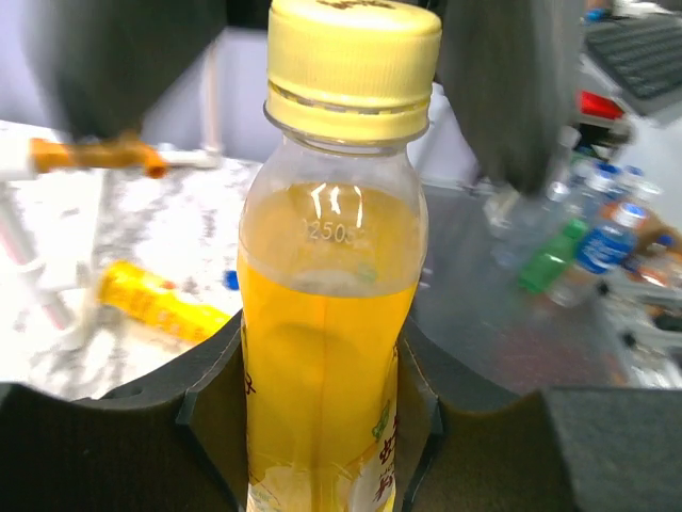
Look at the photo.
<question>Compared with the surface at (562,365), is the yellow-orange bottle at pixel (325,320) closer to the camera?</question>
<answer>Yes.</answer>
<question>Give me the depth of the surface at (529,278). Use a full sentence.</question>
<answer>From the viewpoint of this photo, the surface at (529,278) is 74 centimeters away.</answer>
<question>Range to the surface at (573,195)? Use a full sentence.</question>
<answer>The distance from the camera to the surface at (573,195) is 68 centimeters.</answer>
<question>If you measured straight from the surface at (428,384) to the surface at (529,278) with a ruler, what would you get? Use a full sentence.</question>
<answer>The segment joining the surface at (428,384) and the surface at (529,278) has a length of 73 centimeters.</answer>
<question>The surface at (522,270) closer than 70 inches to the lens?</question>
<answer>Yes.</answer>
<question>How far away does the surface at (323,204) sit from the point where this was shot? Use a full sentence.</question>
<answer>The estimated depth of the surface at (323,204) from the camera is 8 centimeters.</answer>
